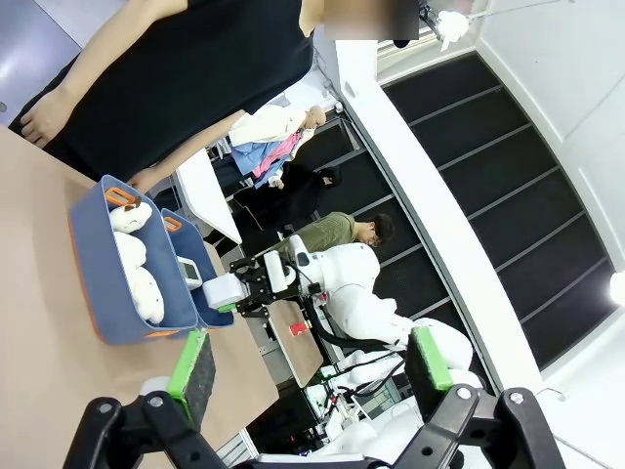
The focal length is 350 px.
[request] What distance is the spot at pixel [480, 351] from the camera at? Roughly is fine.
[reply] about 354 cm
[request] The spot at pixel [601, 104] and the spot at pixel [480, 351]: distance? Roughly is fine.
[reply] about 296 cm
[request] Say the depth of the spot at pixel [601, 104]. Roughly is fine.
[reply] about 246 cm
[request] Tell me how far into the scene the spot at pixel [483, 291] sits, measured from the camera. Roughly is fine.
[reply] about 354 cm
[request] is the spot at pixel [415, 104] closer than 700 cm to the camera
(yes/no)
[reply] yes
[request] Is distance camera to the spot at pixel [512, 268] smaller than 200 cm? (yes/no)
[reply] no
[request] Tell me if the spot at pixel [529, 231] is nearer to the camera than 200 cm. (yes/no)
[reply] no
